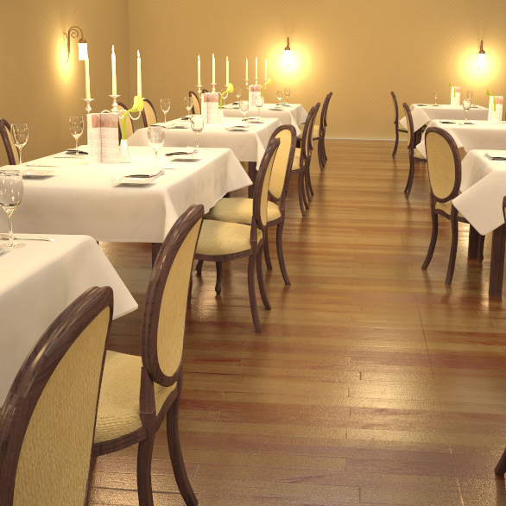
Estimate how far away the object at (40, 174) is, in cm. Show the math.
Edges: (21, 173), (55, 173)
Real size ≈ 16.3 cm
Size in the image = 55 - 21 = 34 px
Focal length ≈ 770 px
Distance from the camera = focal length × real size / size in the image = 770 × 16.3 / 34 = 369.1 cm
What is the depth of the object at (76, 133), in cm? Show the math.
Edges: (77, 116), (77, 156)
Real size ≈ 23.5 cm
Size in the image = 156 - 116 = 40 px
Distance from the camera = focal length × real size / size in the image = 770 × 23.5 / 40 = 452.4 cm
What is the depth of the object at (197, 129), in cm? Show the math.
Edges: (192, 115), (198, 151)
Real size ≈ 23.5 cm
Size in the image = √((198 - 192)² + (151 - 115)²) = 36 px
Distance from the camera = focal length × real size / size in the image = 770 × 23.5 / 36 = 502.6 cm
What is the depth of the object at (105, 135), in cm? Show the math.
Edges: (103, 113), (103, 162)
Real size ≈ 27.5 cm
Size in the image = 162 - 113 = 49 px
Distance from the camera = focal length × real size / size in the image = 770 × 27.5 / 49 = 432.1 cm
